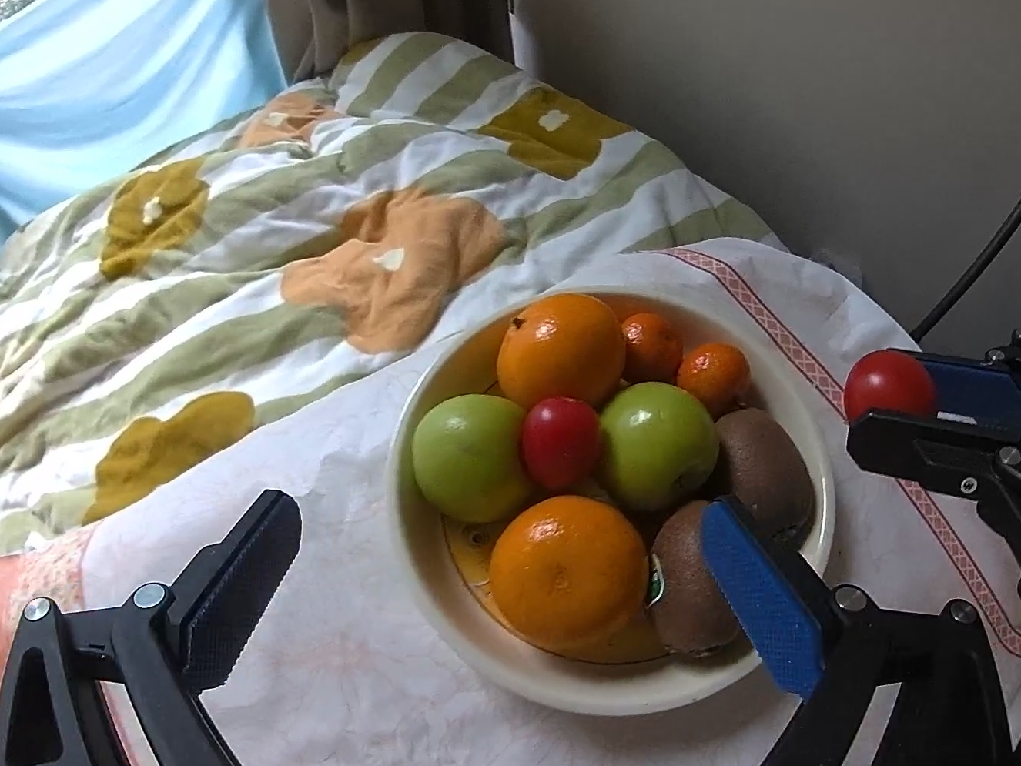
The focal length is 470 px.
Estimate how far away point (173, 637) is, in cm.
5.6
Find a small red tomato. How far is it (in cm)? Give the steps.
Position in the image: (560, 441)
Edges: (519, 445), (603, 445)
Size in pixels = 603 - 519 = 84 px
True size ≈ 3.2 cm
Distance = focal length * true size / size in pixels = 470 * 3.2 / 84 = 17.9 cm
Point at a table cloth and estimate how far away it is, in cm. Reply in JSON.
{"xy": [382, 722], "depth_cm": 15.3}
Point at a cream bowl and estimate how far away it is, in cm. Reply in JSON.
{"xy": [825, 506], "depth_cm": 16.6}
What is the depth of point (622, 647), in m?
0.165
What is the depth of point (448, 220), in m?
0.569
